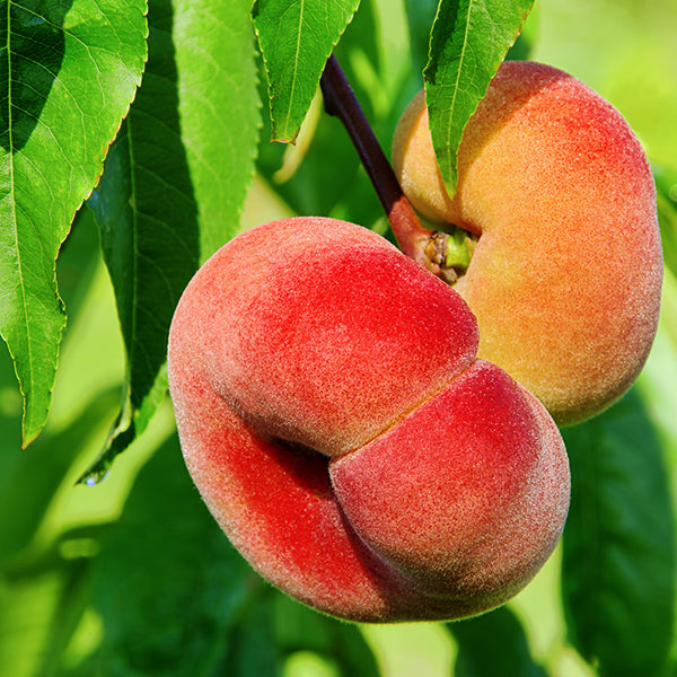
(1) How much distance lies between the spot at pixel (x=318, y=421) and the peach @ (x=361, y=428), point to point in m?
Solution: 0.007
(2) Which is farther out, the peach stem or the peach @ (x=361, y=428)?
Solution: peach stem
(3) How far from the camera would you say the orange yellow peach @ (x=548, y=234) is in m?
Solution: 0.226
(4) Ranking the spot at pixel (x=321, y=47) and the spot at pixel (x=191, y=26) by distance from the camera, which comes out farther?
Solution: spot at pixel (x=191, y=26)
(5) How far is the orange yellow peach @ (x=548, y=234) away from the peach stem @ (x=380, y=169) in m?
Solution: 0.037
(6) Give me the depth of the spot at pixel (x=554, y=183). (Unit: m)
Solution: 0.226
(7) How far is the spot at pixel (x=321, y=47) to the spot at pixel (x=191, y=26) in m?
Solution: 0.046
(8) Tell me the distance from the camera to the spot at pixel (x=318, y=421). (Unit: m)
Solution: 0.213
